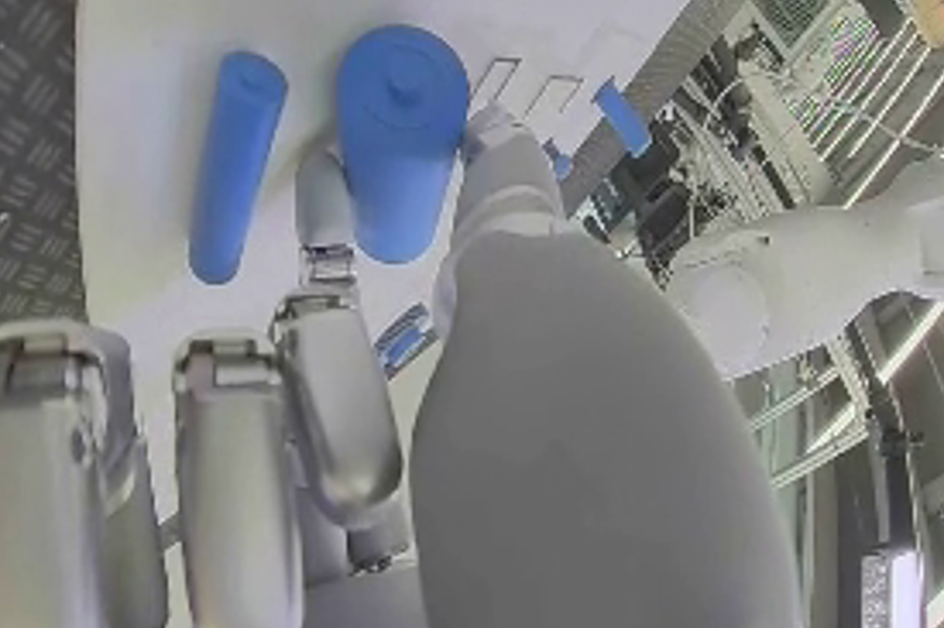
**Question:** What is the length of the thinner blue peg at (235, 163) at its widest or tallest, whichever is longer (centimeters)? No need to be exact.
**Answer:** 5

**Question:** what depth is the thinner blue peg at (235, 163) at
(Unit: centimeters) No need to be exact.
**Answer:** 9

